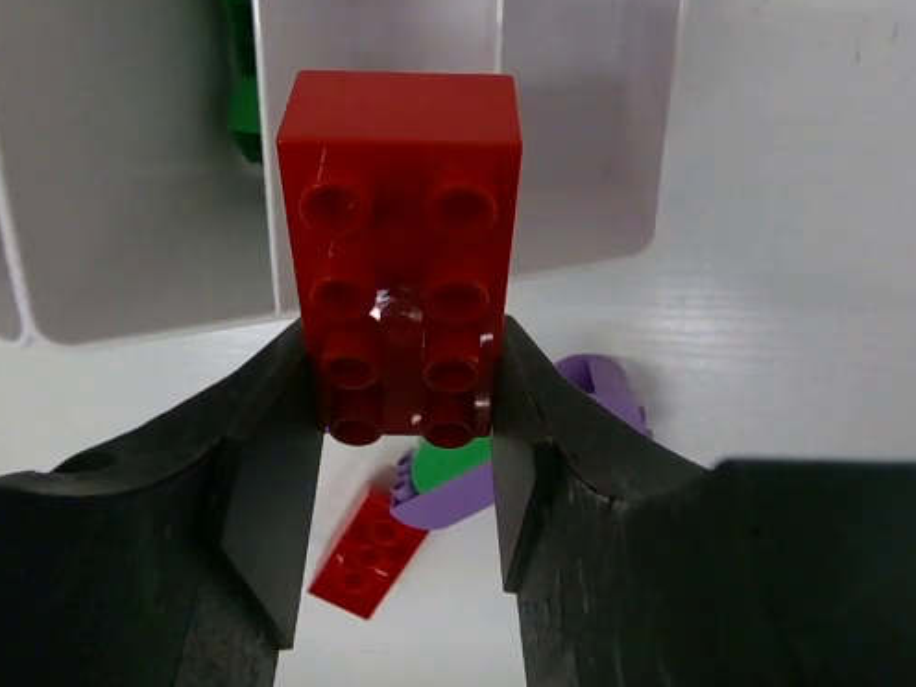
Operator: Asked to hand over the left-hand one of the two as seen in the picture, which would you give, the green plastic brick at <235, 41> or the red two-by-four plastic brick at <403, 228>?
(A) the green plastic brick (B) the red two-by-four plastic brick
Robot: (A)
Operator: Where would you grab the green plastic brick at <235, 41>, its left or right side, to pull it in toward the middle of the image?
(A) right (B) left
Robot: (A)
